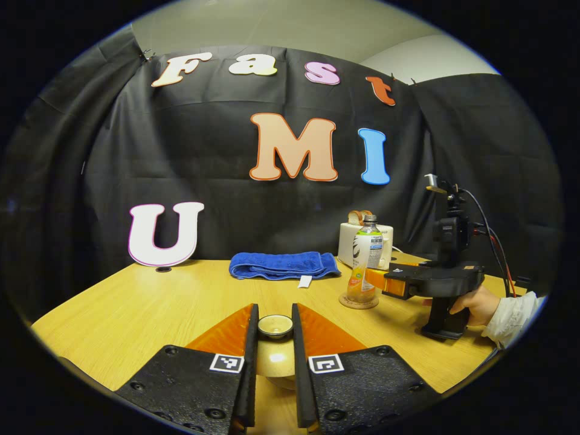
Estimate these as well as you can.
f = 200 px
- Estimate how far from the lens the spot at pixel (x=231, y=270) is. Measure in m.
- Depth: 0.546 m.
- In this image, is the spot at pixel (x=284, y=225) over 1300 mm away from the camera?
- nope
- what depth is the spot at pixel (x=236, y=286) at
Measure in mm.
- It's roughly 476 mm from the lens.
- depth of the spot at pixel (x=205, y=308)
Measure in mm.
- Its depth is about 329 mm.
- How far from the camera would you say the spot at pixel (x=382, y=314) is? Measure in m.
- I'd estimate 0.322 m.
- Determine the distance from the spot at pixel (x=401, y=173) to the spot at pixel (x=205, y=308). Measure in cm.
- About 107.8 cm.
